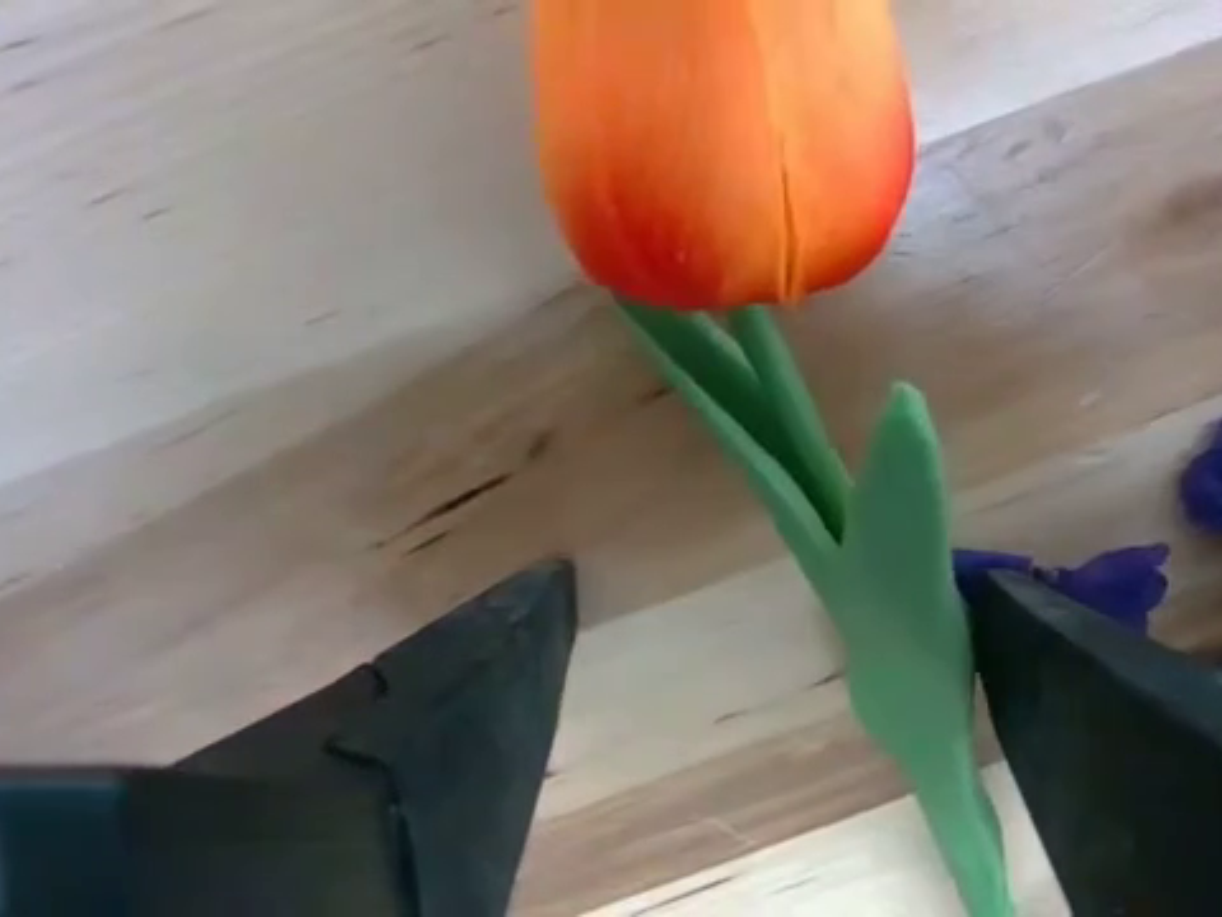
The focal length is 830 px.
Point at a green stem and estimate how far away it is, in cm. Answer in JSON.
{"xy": [757, 329], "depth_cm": 8.8}
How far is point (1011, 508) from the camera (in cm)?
10.1
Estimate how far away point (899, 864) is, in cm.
11.7
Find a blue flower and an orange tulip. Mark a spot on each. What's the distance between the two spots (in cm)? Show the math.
Blue flower: at (1118, 584), depth ≈ 10.2 cm
Orange tulip: at (721, 103), depth ≈ 6.4 cm
Difference across the image ≈ 6.6 cm
Depth difference = 10.2 - 6.4 = 3.8 cm
Straight-line distance = √(difference across the image² + depth difference²) = √(6.6² + 3.8²) = 7.6 cm
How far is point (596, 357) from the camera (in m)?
0.091
